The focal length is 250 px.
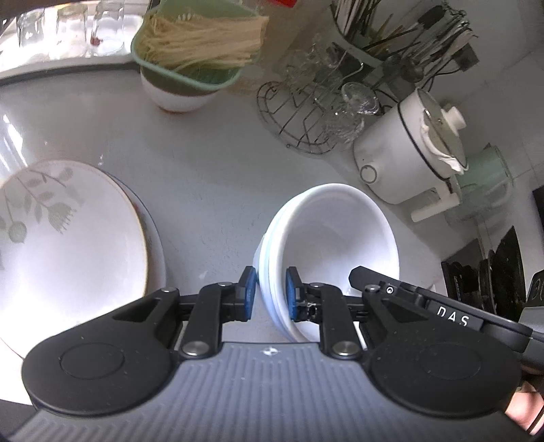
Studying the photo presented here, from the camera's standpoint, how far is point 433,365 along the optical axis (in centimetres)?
4.7

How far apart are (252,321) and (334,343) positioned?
23.1cm

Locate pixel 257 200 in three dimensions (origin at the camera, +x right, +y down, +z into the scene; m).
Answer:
(-0.019, -0.020, 0.336)

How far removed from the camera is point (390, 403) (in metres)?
0.04

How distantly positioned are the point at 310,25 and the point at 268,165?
27.9 cm

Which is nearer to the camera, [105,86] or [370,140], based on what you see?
[105,86]

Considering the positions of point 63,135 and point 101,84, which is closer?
point 63,135

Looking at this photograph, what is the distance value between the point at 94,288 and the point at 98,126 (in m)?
0.20

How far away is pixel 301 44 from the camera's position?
0.35 metres

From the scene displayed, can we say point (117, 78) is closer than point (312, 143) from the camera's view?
Yes

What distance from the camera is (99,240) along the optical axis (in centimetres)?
20.2

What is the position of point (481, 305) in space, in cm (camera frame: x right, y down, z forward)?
(62.9, 27.2, 54.6)

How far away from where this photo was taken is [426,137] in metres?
0.34

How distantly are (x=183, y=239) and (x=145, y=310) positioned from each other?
0.20 metres

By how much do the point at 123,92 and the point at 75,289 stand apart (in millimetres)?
267

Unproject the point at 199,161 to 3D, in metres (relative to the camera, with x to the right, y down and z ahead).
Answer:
(-0.092, -0.068, 0.314)

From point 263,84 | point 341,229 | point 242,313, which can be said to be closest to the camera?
point 242,313

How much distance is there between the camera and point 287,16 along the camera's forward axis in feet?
1.09

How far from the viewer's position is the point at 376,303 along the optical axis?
87mm

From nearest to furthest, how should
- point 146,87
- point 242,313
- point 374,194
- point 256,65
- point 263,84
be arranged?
point 242,313
point 146,87
point 256,65
point 263,84
point 374,194

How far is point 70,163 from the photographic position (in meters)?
0.18

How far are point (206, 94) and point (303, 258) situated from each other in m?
0.21

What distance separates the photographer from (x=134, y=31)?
1.004 ft
